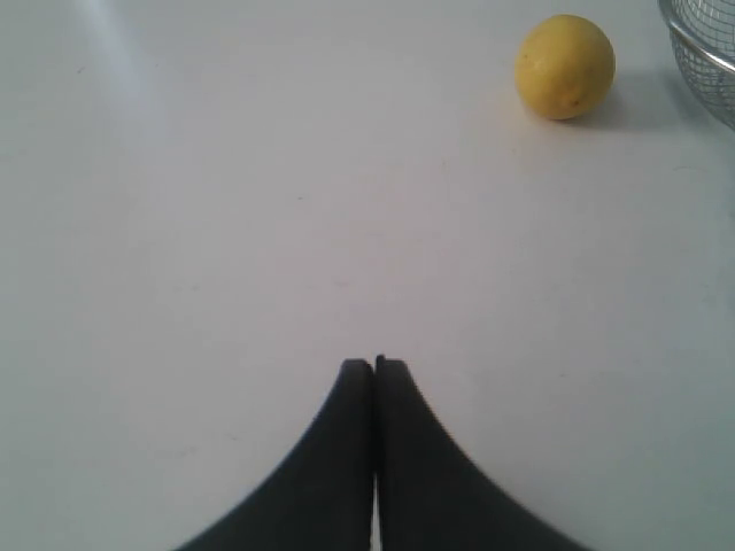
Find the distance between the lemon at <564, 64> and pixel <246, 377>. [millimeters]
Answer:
236 millimeters
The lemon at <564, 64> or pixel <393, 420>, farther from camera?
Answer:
The lemon at <564, 64>
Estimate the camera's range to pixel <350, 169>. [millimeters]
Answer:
331 millimeters
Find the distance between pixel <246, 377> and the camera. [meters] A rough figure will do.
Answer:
0.24 meters
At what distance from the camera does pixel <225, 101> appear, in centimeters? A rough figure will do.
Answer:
39 centimeters
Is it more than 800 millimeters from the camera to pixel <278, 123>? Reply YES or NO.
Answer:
NO
